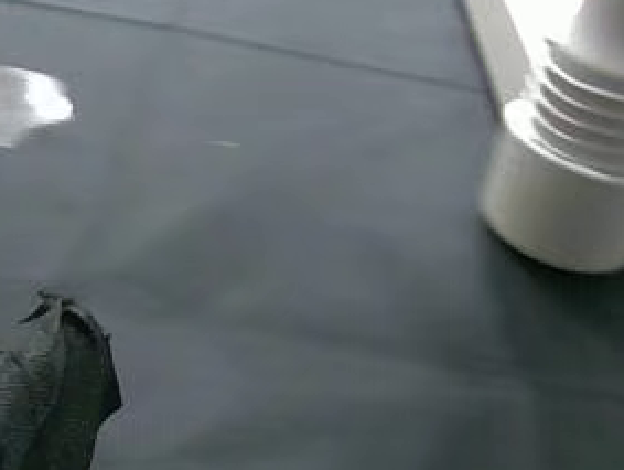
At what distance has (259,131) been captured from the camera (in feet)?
0.965

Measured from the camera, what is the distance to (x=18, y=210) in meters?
0.230

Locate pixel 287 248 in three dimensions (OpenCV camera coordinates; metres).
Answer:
(-0.006, 0.004, 0.233)

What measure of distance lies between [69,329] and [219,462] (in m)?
0.080

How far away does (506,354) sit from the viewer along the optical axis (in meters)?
0.208

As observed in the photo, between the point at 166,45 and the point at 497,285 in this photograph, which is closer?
the point at 497,285

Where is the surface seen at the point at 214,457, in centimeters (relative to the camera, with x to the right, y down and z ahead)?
(-1.8, 4.1, 16.6)

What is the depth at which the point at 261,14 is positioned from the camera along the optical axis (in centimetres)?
40.1

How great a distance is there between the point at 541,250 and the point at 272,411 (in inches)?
3.35

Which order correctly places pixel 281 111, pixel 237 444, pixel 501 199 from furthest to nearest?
1. pixel 281 111
2. pixel 501 199
3. pixel 237 444

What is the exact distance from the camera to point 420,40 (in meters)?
0.409

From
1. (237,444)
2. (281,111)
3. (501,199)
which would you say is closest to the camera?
(237,444)

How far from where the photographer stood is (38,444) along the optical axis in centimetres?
8.1

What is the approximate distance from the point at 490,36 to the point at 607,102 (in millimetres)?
203

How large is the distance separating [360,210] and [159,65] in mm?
116

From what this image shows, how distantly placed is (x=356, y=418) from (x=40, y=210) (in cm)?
10.3

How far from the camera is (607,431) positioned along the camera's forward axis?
189 millimetres

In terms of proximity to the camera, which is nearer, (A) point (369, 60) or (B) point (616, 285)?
(B) point (616, 285)

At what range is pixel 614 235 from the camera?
21.6 cm

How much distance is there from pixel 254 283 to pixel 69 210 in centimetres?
5.5

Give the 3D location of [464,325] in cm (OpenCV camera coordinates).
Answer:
(3.7, 2.2, 21.5)

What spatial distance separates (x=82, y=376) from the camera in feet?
0.311

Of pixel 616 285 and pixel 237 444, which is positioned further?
pixel 616 285
